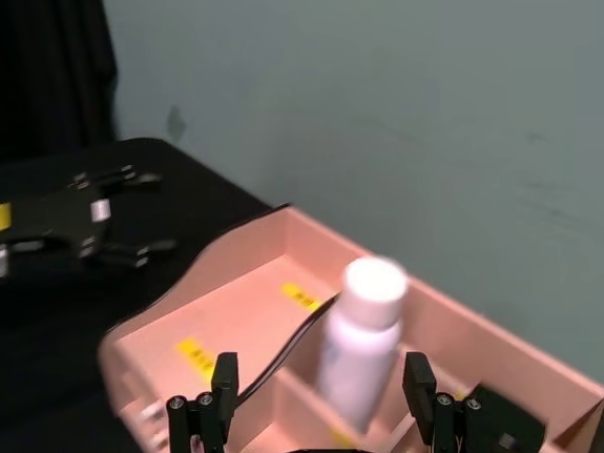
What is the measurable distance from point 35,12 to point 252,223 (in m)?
0.768

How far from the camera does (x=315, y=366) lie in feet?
0.994

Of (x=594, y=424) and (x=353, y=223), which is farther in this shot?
(x=353, y=223)

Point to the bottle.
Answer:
[363, 336]

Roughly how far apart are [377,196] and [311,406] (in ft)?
1.036

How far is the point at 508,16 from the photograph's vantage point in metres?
0.353

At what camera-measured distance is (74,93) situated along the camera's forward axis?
0.887m

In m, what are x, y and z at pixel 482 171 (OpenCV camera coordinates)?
(0.180, -0.054, 0.411)

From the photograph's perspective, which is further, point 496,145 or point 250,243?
point 496,145

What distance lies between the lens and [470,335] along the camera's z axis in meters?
0.287

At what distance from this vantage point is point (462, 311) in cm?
28.7

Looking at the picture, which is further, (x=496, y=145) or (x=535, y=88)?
(x=496, y=145)

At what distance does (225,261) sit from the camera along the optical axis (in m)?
0.353

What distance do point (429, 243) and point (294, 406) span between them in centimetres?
28.5

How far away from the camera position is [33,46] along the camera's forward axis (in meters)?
0.831

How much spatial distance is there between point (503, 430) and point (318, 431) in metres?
0.107

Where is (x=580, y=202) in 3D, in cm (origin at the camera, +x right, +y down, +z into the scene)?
(24.3, -2.1, 35.8)

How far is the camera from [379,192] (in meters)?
0.511
